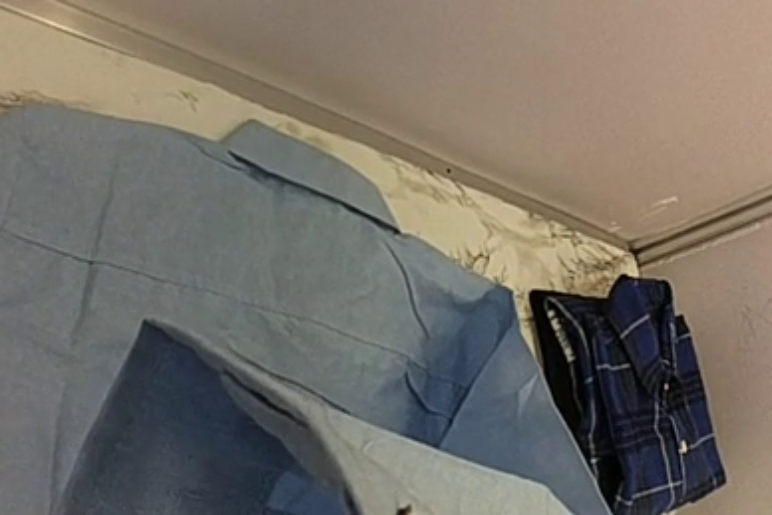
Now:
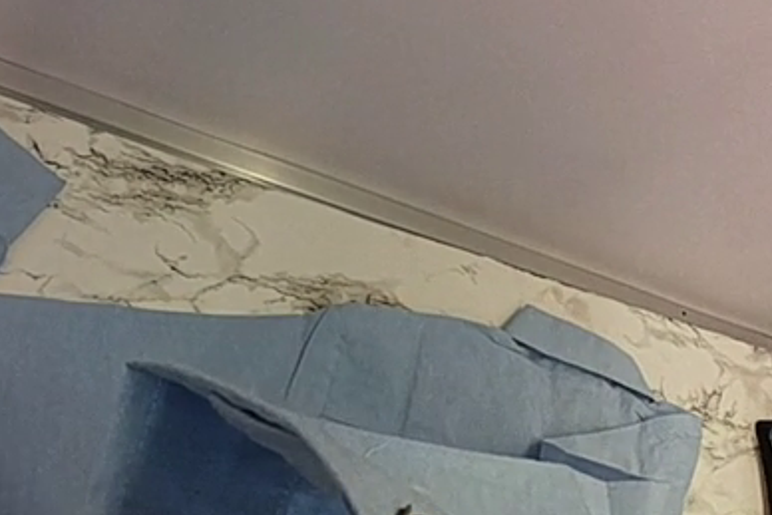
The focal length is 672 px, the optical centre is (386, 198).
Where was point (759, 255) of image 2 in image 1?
[529, 105]
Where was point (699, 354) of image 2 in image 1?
[463, 213]
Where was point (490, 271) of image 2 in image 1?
[214, 99]
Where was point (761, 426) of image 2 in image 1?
[535, 295]
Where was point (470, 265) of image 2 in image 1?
[191, 91]
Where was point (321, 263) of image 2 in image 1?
[15, 78]
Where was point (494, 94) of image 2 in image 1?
out of view
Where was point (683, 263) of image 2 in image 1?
[443, 108]
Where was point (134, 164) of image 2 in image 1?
out of view
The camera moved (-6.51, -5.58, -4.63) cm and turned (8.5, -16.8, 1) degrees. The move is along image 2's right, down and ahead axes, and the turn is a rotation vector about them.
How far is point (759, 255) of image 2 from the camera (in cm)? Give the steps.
In image 1: (529, 105)
Lens distortion: too large to triangulate
Depth ≈ 55.9 cm
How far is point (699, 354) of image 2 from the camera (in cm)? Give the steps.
In image 1: (463, 213)
Lens distortion: too large to triangulate
Depth ≈ 60.3 cm
